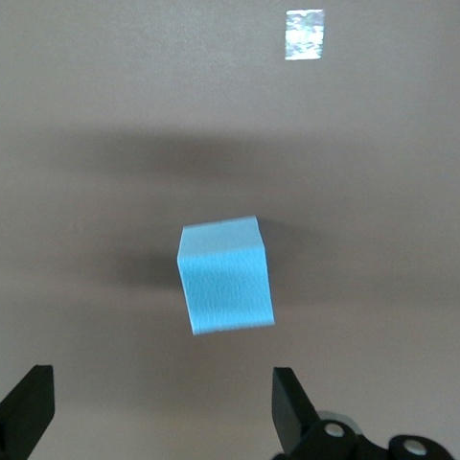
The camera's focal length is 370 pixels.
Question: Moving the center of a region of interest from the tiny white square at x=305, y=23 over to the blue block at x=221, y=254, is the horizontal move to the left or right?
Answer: left

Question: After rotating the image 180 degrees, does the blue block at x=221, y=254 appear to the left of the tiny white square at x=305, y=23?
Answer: no

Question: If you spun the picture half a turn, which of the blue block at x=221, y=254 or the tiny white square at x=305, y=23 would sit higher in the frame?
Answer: the blue block

